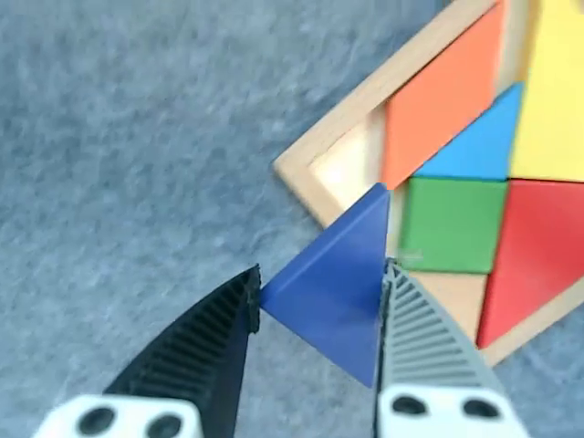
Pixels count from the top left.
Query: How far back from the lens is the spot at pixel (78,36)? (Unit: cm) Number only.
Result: 15.1
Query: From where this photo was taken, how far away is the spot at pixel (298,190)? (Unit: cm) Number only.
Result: 15.4
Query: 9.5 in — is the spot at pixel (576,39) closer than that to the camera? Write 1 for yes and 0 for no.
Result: 1
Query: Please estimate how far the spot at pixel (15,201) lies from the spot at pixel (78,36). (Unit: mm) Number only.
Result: 70
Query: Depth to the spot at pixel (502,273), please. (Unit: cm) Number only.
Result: 15.7
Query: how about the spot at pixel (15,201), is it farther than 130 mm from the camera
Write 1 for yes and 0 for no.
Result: 1
